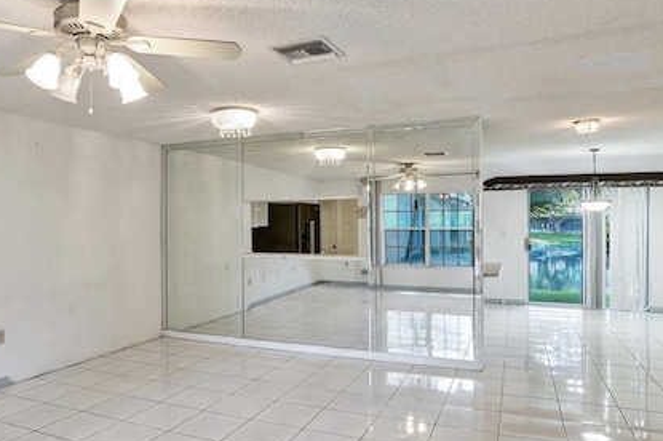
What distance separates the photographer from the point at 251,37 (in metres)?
2.43

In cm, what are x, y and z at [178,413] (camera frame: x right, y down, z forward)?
(-110, 137, 339)

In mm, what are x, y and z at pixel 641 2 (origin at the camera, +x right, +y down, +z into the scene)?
(1302, -927, 2189)

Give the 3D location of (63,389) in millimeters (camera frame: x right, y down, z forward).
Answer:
(-2214, 1387, 3826)

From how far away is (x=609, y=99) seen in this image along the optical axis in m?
3.99

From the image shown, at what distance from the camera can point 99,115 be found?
410 centimetres

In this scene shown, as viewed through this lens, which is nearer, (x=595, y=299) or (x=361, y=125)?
(x=361, y=125)

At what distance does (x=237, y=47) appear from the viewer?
1896 mm

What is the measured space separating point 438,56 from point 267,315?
4140 mm

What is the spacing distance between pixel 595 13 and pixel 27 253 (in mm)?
4400

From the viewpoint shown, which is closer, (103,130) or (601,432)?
(601,432)

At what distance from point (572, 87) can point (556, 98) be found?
1.03ft

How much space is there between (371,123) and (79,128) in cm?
285

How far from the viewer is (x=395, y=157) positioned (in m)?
5.35

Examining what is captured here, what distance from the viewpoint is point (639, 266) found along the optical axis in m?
7.75

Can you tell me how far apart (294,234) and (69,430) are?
3.11m

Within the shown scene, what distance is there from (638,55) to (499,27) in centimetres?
102

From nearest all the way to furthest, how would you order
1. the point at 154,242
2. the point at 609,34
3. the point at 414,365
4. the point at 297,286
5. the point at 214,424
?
1. the point at 609,34
2. the point at 214,424
3. the point at 414,365
4. the point at 154,242
5. the point at 297,286

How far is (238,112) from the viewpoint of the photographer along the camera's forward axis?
380 cm

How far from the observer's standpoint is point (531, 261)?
8461 millimetres

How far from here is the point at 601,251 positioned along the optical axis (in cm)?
797

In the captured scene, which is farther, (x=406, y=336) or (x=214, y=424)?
(x=406, y=336)

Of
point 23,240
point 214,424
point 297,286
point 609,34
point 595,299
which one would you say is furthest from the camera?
point 595,299
